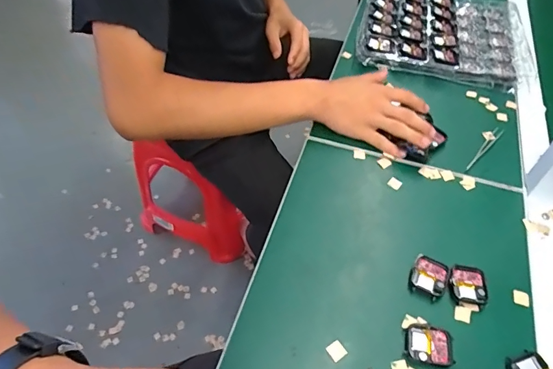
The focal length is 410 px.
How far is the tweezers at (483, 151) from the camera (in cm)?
59.0
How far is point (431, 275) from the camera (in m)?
0.449
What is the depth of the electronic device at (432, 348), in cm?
40.7
